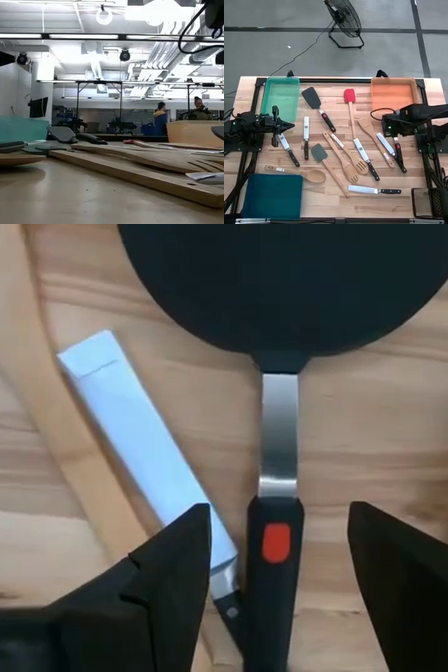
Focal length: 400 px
[INFO] the black round-headed spatula at 297,274 L-R distance from jaws (millimetres): right 9
[INFO] the white-bladed knife at 141,423 lateral offset from jaws (millimetres): left 62
[INFO] depth to the white-bladed knife at 141,423 (millimetres): 192
